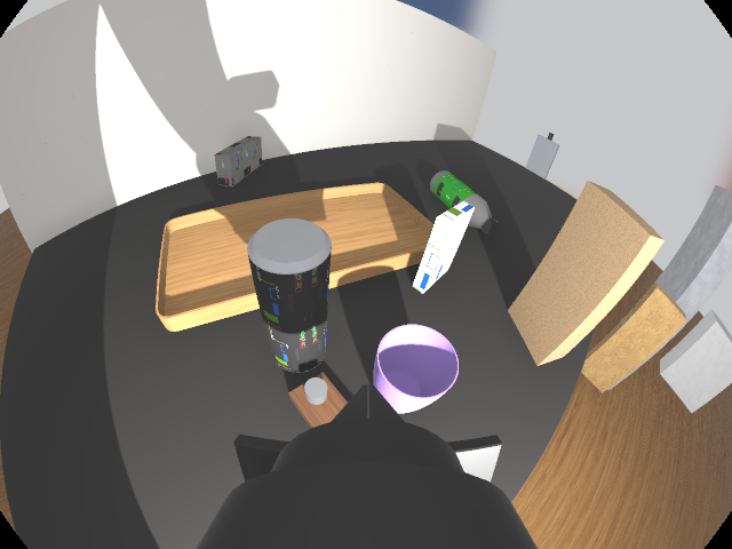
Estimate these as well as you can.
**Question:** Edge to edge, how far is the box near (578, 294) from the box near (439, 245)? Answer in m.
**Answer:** 0.101

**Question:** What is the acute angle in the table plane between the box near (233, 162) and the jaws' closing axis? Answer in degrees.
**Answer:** 80

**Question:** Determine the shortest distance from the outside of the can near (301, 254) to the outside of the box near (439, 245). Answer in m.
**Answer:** 0.134

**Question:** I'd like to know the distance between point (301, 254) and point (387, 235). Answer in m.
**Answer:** 0.269

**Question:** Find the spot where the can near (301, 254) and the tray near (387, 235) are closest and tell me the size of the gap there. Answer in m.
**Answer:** 0.038

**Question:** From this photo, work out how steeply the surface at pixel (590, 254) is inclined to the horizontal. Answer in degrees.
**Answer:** 90

